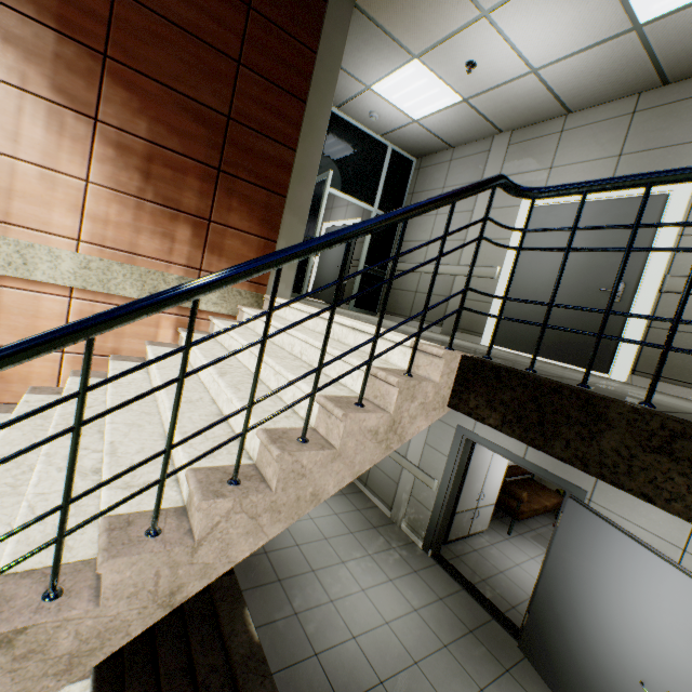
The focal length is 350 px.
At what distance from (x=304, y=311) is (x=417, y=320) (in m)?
3.73

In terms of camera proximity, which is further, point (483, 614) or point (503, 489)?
point (503, 489)

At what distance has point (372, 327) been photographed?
7.99 feet

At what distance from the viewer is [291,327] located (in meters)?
1.39

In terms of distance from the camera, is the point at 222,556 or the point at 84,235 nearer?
the point at 222,556

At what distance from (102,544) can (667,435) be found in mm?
1959

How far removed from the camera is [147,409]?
2.31 metres

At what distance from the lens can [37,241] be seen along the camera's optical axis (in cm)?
285

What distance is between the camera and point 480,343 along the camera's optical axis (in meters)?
5.32

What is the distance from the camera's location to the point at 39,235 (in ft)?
9.34

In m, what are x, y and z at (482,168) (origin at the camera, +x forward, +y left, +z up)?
(5.71, -2.26, 2.94)

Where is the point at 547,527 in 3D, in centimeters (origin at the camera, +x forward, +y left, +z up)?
(744, -433, -389)

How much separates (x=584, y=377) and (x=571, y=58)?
4.20m

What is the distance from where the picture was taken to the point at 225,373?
2318mm

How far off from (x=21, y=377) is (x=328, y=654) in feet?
13.2

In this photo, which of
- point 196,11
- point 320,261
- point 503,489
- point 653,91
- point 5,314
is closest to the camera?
point 5,314

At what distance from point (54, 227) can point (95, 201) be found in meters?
0.39

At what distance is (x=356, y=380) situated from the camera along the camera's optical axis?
77.0 inches

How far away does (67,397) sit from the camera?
105 centimetres

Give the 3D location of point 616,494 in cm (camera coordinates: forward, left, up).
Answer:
(376, -294, -162)

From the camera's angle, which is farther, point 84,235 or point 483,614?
point 483,614

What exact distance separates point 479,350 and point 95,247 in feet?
11.3

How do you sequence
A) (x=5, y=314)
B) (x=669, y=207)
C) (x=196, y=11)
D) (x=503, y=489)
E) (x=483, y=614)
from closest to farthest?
(x=5, y=314) < (x=196, y=11) < (x=669, y=207) < (x=483, y=614) < (x=503, y=489)
